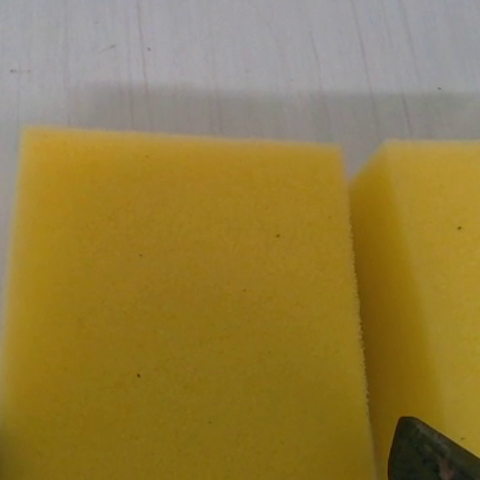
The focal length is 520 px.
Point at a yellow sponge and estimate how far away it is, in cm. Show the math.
Pixel: (183, 423)
Opposite edges: (3, 352), (360, 352)
Size in pixels = 360 - 3 = 357 px
Real size ≈ 6.7 cm
Depth = focal length * real size / size in pixels = 520 * 6.7 / 357 = 9.8 cm
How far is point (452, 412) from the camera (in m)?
0.098
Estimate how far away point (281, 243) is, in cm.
10.5
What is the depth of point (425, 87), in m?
0.157
